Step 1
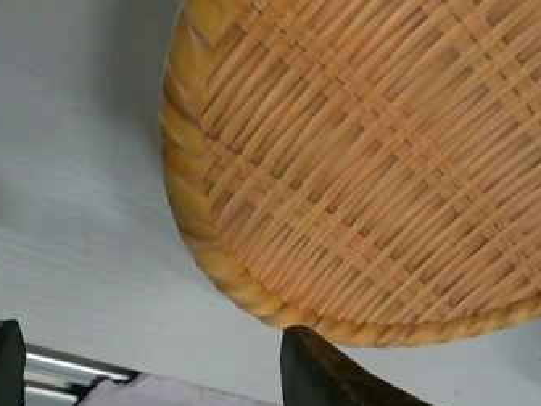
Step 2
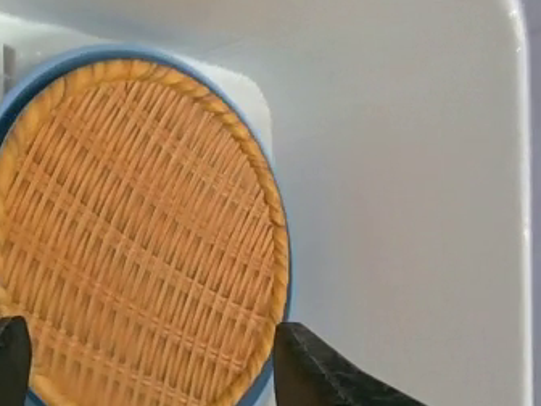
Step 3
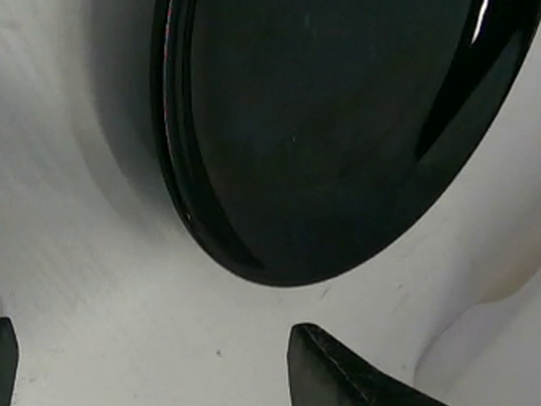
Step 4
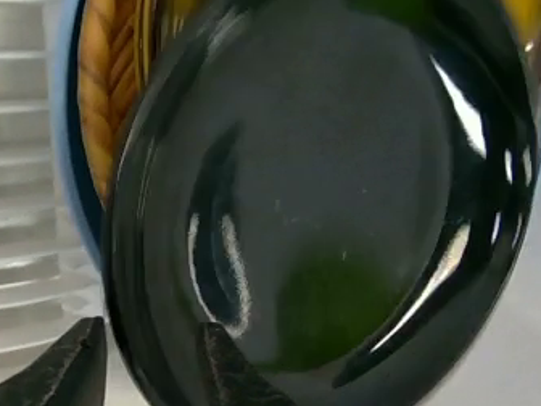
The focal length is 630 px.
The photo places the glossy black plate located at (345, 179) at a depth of 0.191 m.
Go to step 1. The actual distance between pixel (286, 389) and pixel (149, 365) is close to 0.097 m.
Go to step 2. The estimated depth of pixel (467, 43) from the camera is 0.330 m.
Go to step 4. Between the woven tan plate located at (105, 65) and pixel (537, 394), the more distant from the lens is pixel (537, 394).
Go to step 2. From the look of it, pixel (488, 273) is 0.332 m from the camera.
